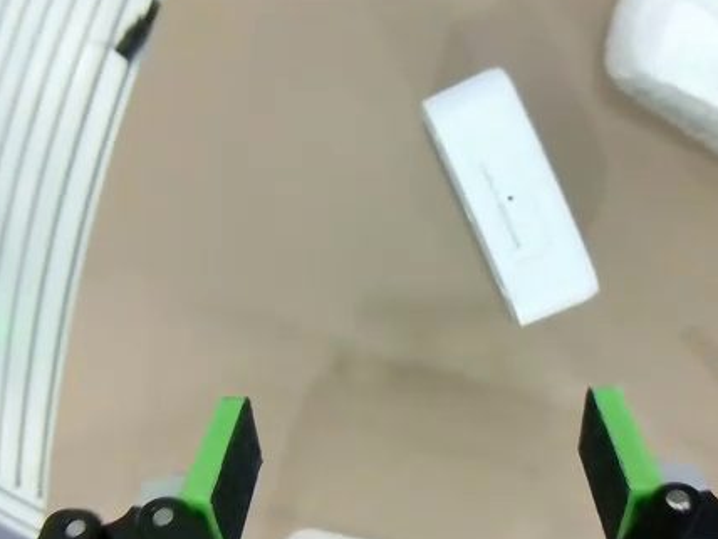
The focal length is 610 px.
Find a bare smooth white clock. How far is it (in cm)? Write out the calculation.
Position in the image: (509, 192)
Edges: (460, 83), (562, 311)
Span in the image = √((562 − 460)² + (311 − 83)²) = 250 px
Actual span ≈ 13.3 cm
Distance from the camera = focal length × actual span ÷ span in the image = 610 × 13.3 ÷ 250 = 32.5 cm
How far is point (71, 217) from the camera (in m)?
0.516
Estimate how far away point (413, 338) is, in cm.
38.6
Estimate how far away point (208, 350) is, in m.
0.386
